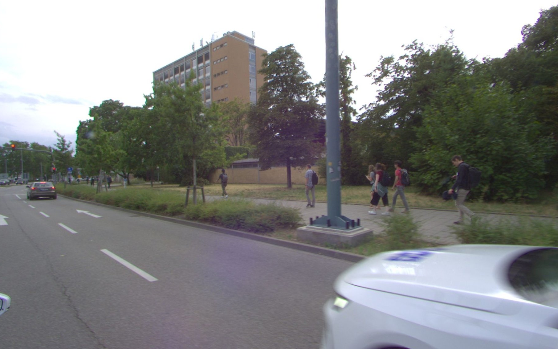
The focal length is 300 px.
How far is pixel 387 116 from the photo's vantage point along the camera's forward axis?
24075 millimetres

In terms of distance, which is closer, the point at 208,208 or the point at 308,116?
the point at 208,208

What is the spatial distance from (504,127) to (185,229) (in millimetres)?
13288

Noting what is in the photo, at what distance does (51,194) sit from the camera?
24707 millimetres

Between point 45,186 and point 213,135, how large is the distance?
20891mm

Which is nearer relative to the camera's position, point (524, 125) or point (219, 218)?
point (219, 218)

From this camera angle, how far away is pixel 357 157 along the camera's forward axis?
29242mm

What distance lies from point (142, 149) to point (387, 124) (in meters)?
27.5

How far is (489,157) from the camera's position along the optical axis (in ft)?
39.6

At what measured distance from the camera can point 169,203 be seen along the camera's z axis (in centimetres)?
1240

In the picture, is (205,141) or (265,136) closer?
(205,141)

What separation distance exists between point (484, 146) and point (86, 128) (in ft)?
271

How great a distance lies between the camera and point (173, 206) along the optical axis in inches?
475

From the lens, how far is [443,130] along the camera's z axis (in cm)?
1262

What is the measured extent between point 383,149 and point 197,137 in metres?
18.9

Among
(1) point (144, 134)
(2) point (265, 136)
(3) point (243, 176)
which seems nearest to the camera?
(2) point (265, 136)

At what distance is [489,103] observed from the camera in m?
11.9

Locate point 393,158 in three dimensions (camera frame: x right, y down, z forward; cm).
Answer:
(951, -123, 2510)

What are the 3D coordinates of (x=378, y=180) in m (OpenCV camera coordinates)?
(3.24, 0.21, 9.91)

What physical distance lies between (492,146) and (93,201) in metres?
22.5

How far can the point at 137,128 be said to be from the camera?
108 ft

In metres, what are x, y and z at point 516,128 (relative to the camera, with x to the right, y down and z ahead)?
(9.39, -1.74, 12.02)

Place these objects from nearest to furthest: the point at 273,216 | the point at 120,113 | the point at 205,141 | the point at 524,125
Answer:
the point at 273,216 < the point at 205,141 < the point at 524,125 < the point at 120,113
